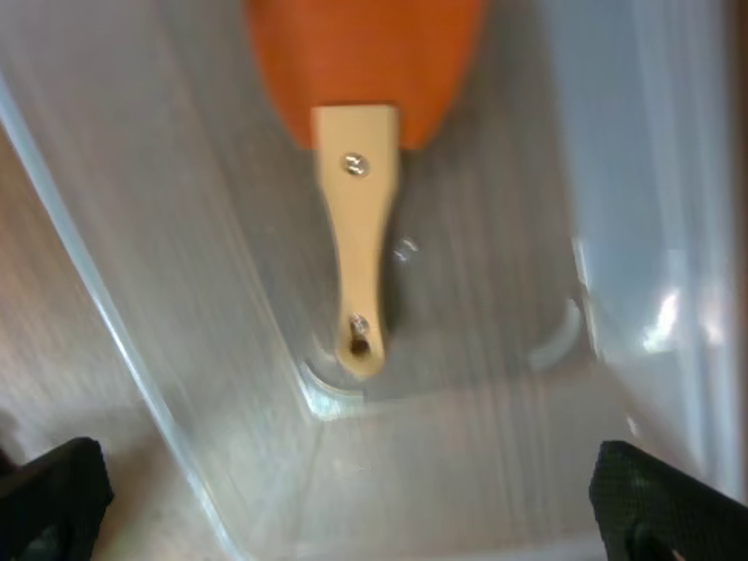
Is the pixel column number of the container near (561, 243) lower than that of the image's centre column?
=> no
Does the left half of the photo contain more or less of the container near (561, 243) than the right half?
=> less
